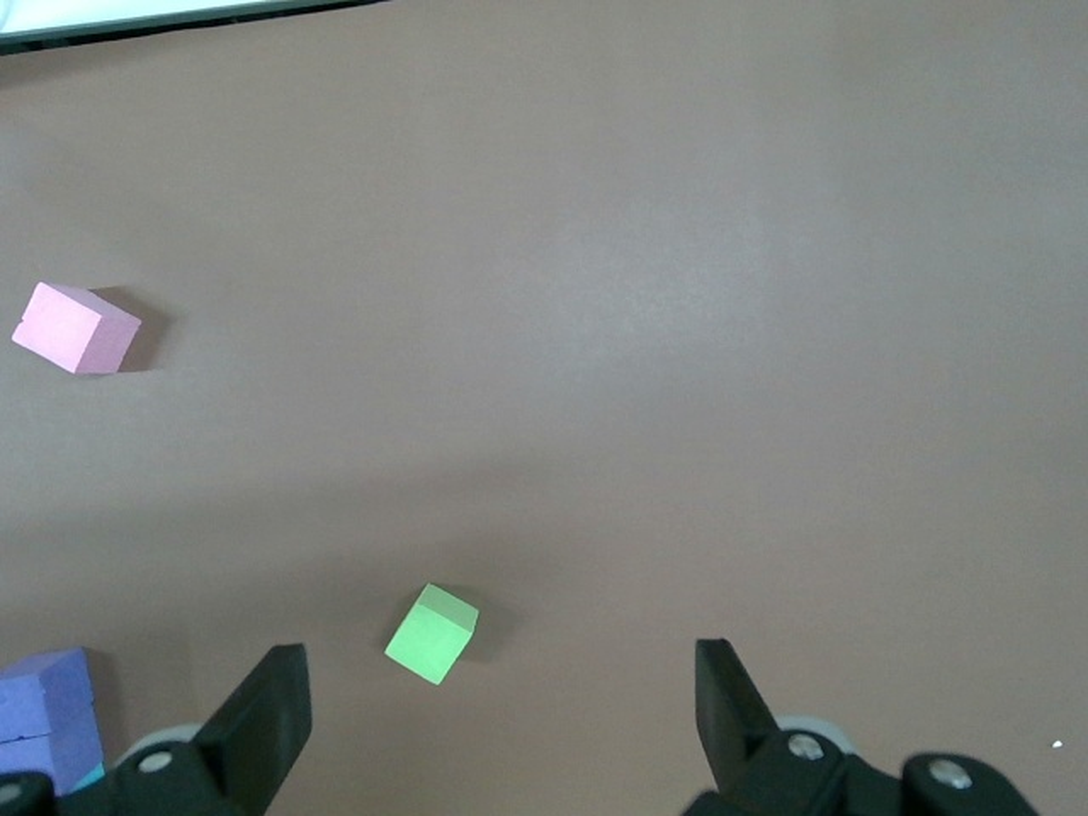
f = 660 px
Input: For a 0.1 m opening, is the green cube narrow enough? (yes/no)
Output: Yes
Input: Camera-to-green cube range?
Output: I'd estimate 0.61 m.
Input: Depth reading at the pink block seen at (80, 332)?
Output: 0.58 m from the camera.
Input: Please report the distance between the lens and the purple block seen at (43, 687).
Output: The purple block seen at (43, 687) sits about 0.61 m away.
Input: What distance is there between the pink block seen at (80, 332) and the green cube seen at (436, 629)?
Output: Just about 0.42 m.
